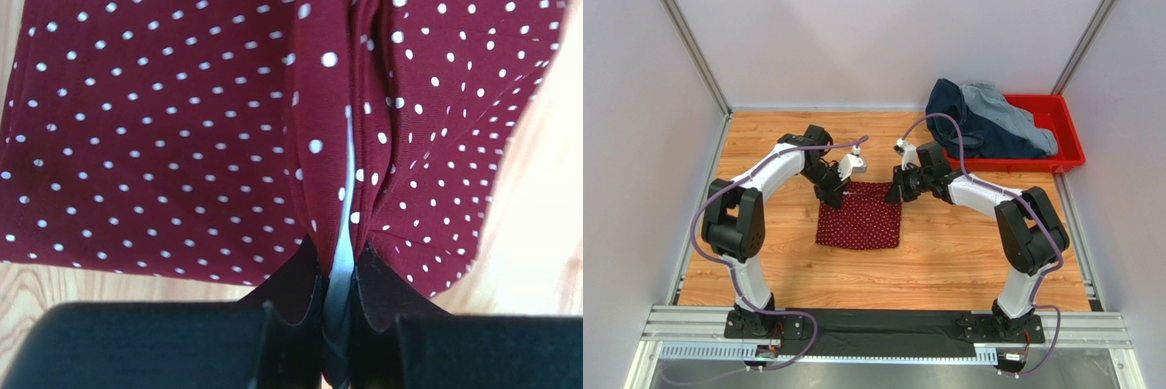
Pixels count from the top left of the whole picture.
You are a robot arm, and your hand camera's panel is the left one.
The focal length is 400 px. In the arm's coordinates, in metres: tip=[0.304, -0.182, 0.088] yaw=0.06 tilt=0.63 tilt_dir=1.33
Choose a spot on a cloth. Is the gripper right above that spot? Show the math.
Cloth: at (173, 112)
Spot straight below the gripper: (310, 175)
Offset right in the picture ≈ -0.068 m
Offset up in the picture ≈ 0.038 m
Picture right, in the arm's axes = (cos(yaw), sin(yaw)) = (cos(0.06), sin(0.06)) = (0.998, 0.060)
Picture up, in the arm's axes = (-sin(yaw), cos(yaw)) = (-0.060, 0.998)
Move = offset right × picture right + offset up × picture up = -0.068 × (0.998, 0.060) + 0.038 × (-0.060, 0.998) = (-0.070, 0.034) m
Goal = tip + move = (0.304, -0.182) + (-0.070, 0.034) = (0.234, -0.148) m
Distance to move = √((-0.070)² + 0.034²) = 0.078 m
Lined up (within 0.02 m)? 0.078 ≥ 0.02, so no
